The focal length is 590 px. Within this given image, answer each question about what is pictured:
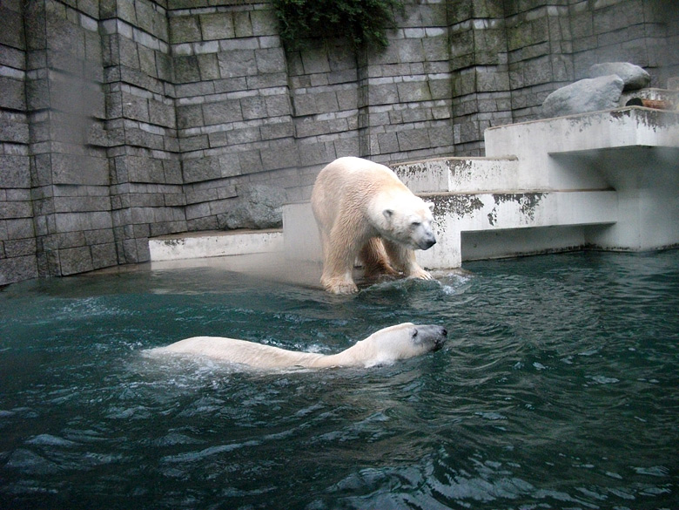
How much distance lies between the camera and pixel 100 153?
8.65 m

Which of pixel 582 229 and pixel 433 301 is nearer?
pixel 433 301

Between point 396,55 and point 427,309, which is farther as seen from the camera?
point 396,55

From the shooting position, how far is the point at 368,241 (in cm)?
598

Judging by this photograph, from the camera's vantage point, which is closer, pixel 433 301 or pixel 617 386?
pixel 617 386

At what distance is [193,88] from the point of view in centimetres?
1050

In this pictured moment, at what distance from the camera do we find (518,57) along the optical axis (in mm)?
11602

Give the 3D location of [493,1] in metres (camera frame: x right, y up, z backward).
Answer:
(3.01, 4.97, -11.65)

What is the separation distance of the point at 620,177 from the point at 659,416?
5891 millimetres

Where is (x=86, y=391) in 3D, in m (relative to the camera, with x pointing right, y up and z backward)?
(-1.27, -0.68, -2.97)

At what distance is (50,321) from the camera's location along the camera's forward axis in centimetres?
470

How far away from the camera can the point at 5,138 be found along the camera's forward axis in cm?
730

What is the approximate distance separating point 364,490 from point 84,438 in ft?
3.98

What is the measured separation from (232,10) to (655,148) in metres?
7.42

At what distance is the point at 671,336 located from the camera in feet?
11.1

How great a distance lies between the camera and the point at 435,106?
1180 cm

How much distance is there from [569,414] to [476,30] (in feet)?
34.8

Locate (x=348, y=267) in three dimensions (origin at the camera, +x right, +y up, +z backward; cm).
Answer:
(9, -12, -572)

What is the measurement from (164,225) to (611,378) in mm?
8226

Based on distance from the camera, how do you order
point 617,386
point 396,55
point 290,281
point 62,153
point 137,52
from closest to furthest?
point 617,386
point 290,281
point 62,153
point 137,52
point 396,55

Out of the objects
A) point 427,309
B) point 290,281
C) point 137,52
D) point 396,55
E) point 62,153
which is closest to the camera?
point 427,309

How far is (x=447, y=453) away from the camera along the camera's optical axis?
205 centimetres

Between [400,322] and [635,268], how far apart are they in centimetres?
315
